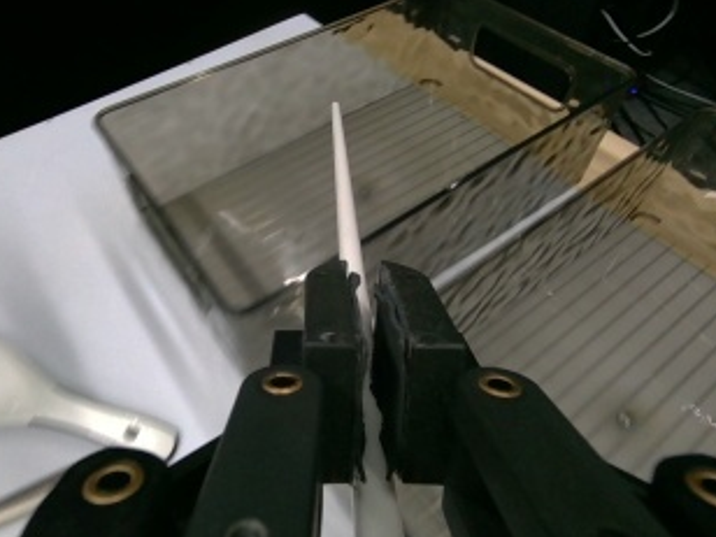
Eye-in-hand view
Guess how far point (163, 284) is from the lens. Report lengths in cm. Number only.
28.8
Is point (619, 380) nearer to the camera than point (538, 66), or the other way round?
point (619, 380)
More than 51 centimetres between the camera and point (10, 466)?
No.
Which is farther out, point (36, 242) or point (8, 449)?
point (36, 242)
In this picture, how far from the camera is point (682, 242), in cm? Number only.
31.1
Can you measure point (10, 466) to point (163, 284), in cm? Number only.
11.7
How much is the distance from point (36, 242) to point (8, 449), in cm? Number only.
13.4
